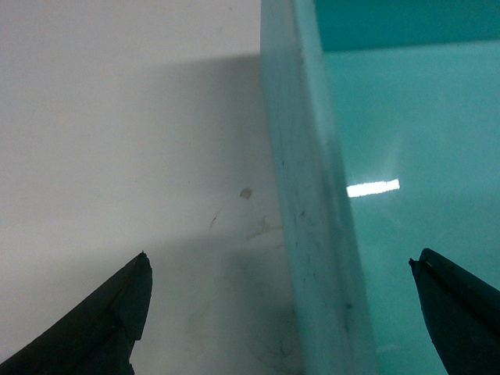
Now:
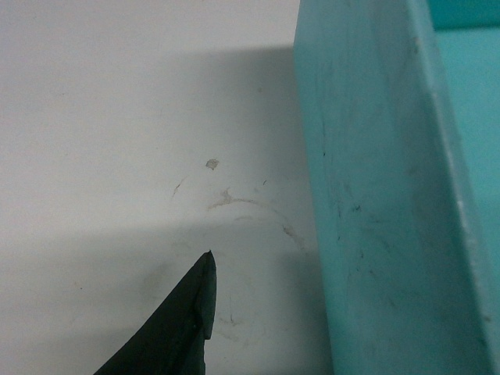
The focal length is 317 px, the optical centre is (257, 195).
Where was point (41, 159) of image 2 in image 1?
[71, 200]
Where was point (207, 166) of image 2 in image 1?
[241, 195]
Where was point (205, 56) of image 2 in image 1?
[226, 85]
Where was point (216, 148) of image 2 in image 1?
[246, 176]
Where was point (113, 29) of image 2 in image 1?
[133, 64]
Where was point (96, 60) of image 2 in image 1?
[118, 96]
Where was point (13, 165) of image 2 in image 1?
[43, 208]
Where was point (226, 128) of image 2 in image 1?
[255, 155]
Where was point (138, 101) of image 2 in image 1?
[164, 135]
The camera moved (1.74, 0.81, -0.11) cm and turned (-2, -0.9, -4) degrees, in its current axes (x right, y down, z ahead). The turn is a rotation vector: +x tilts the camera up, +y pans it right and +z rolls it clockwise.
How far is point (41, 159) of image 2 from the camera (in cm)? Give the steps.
Match in image 1: (71, 200)
Lens distortion: small
Corrected for the turn = (71, 200) rotated by (2, 0.9, 4) degrees = (78, 176)
Shift in x = 78 - 41 = 37 px
Pixels from centre = 78 - 257 = -179 px
Depth = (focal length * move right - pixels from centre * move ahead) / shift = (317 * 1.74 - (-179) * (-0.11)) / 37 = (551.58 - 19.69) / 37 = 531.89 / 37 = 14.4 cm
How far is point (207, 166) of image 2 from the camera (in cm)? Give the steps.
Match in image 1: (241, 195)
Lens distortion: small
Corrected for the turn = (241, 195) rotated by (2, 0.9, 4) degrees = (246, 183)
Shift in x = 246 - 207 = 39 px
Pixels from centre = 246 - 257 = -11 px
Depth = (focal length * move right - pixels from centre * move ahead) / shift = (317 * 1.74 - (-11) * (-0.11)) / 39 = (551.58 - 1.21) / 39 = 550.37 / 39 = 14.1 cm
